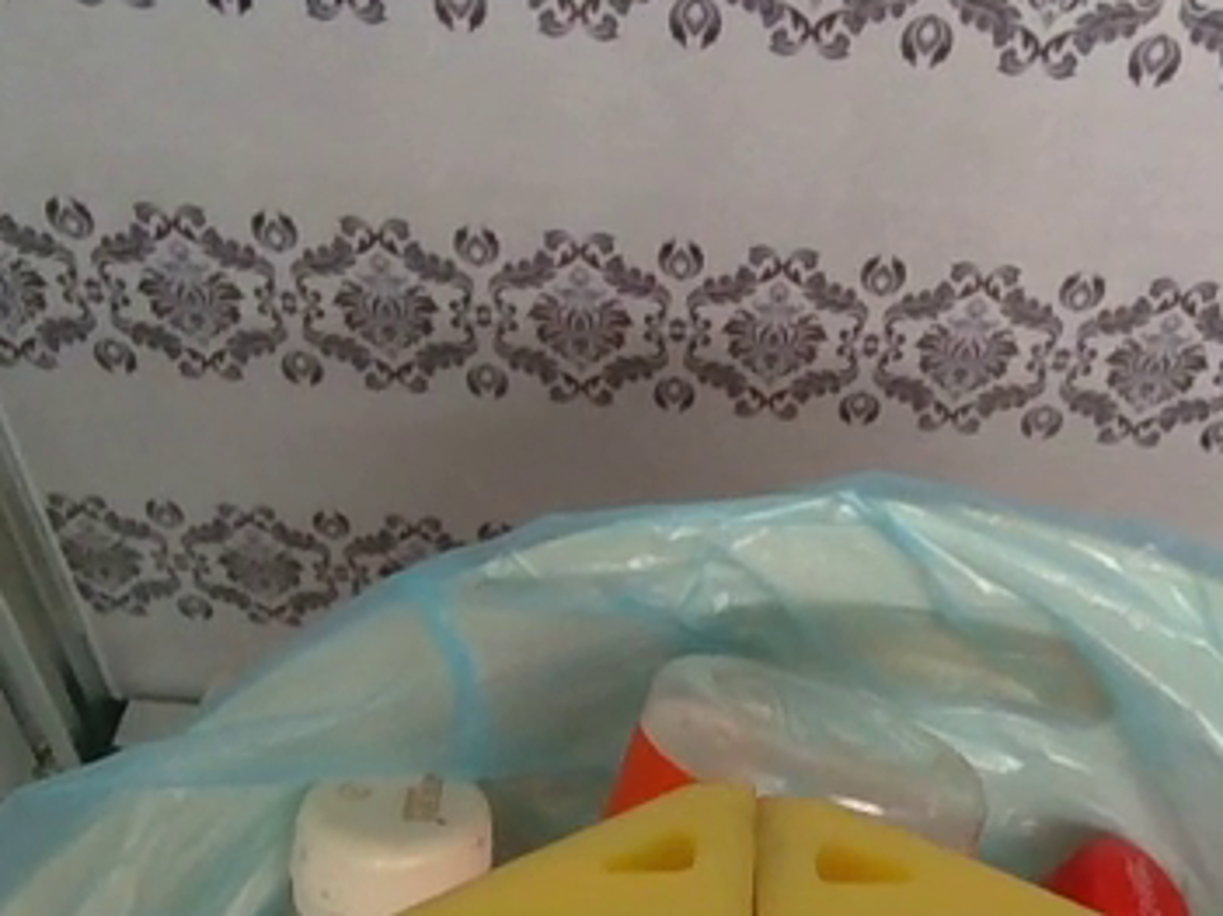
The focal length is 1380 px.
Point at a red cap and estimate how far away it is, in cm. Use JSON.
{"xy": [1123, 889], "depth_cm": 27.6}
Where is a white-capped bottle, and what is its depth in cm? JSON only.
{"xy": [388, 851], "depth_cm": 22.9}
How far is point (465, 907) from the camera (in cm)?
7.3
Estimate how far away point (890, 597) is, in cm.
25.8
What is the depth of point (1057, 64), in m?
0.358
